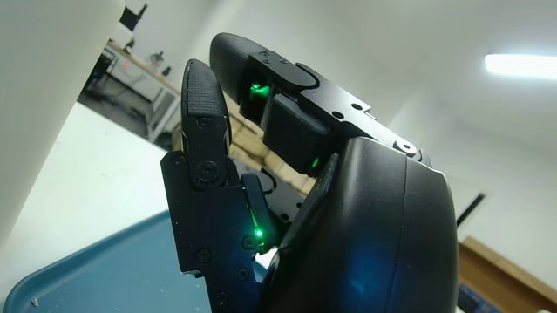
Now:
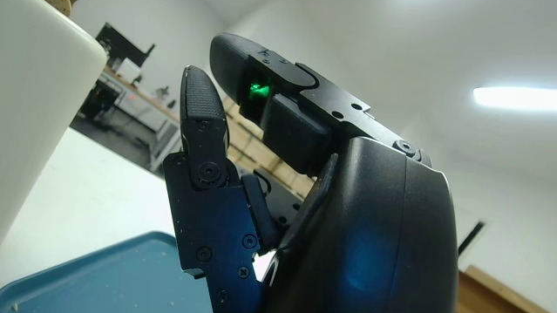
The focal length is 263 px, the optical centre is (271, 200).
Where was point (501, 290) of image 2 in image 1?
[497, 261]
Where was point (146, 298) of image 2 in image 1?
[169, 283]
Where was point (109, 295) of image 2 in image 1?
[132, 282]
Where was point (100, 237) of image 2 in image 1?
[115, 218]
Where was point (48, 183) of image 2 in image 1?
[52, 160]
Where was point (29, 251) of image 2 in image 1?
[41, 237]
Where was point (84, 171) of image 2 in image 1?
[89, 146]
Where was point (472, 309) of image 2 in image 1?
[468, 278]
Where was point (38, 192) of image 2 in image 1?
[43, 170]
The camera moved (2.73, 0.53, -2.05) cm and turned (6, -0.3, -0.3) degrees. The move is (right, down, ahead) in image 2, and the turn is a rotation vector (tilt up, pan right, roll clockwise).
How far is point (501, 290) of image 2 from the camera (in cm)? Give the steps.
In image 1: (497, 261)
Lens distortion: small
Without the rotation = (497, 261) rotated by (-6, 0.3, 0.3) degrees = (506, 292)
Disparity in x = 506 - 501 = 5 px, too small to triangulate
Depth ~ 255.2 cm
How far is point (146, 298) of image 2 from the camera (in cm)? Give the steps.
In image 1: (169, 283)
Lens distortion: small
Without the rotation = (169, 283) rotated by (-6, 0.3, 0.3) degrees = (166, 314)
Disparity in x = 166 - 146 = 20 px
Pixels from centre = 166 - 271 = -105 px
Depth = (focal length * move right - pixels from centre * move ahead) / disparity = (263 * 2.73 - (-105) * (-2.05)) / 20 = (717.99 - 215.25) / 20 = 502.74 / 20 = 25.1 cm
